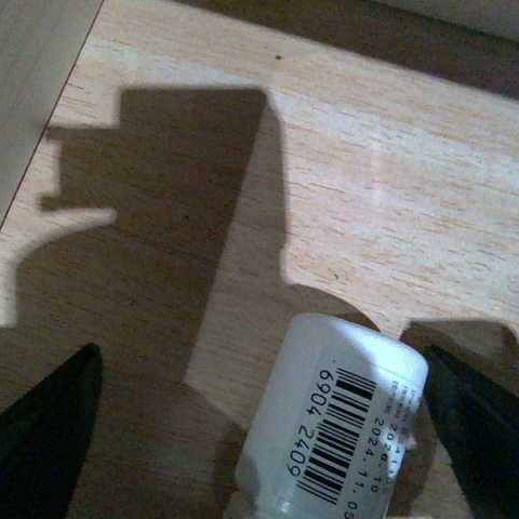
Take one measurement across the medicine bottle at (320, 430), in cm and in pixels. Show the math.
Real size ≈ 3.0 cm
Edges: (258, 409), (403, 458)
Size in the image = √((403 - 258)² + (458 - 409)²) = 153 px
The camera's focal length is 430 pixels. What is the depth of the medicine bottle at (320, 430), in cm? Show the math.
Depth = focal length × real size / size in the image = 430 × 3.0 / 153 = 8.4 cm
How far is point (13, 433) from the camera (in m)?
0.07
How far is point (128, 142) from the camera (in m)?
0.12
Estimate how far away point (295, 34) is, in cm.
13.3
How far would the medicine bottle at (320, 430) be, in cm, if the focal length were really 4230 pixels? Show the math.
Depth = focal length × real size / size in the image = 4230 × 3.0 / 153 = 82.9 cm
